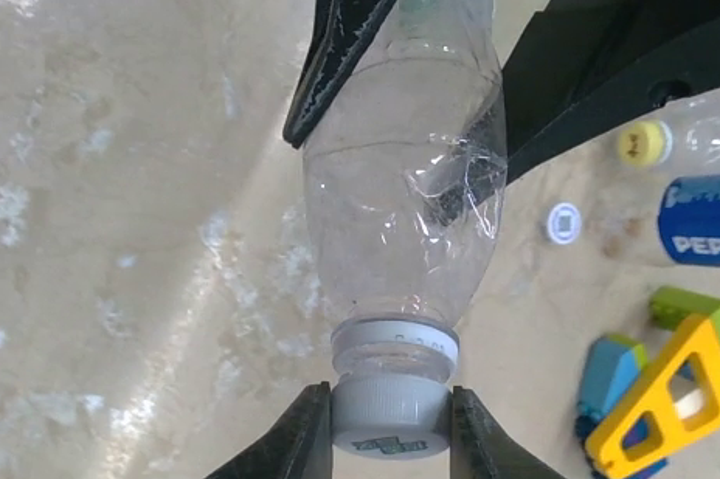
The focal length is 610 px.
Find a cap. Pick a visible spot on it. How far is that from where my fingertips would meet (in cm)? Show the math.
Where the fingertips would meet: at (392, 402), depth: about 14.9 cm
Cap: at (646, 140), depth: about 40.7 cm
Ahead = object depth - fingertip depth = 40.7 - 14.9 = 25.8 cm
Right of the fingertips: about 16.7 cm
Down from the fingertips: about -14.4 cm
Distance = sqrt(ahead^2 + right^2 + down^2) = sqrt(25.8^2 + 16.7^2 + (-14.4)^2) = 33.9 cm
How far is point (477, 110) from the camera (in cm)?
15.4
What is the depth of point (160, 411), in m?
0.335
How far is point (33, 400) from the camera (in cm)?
30.6
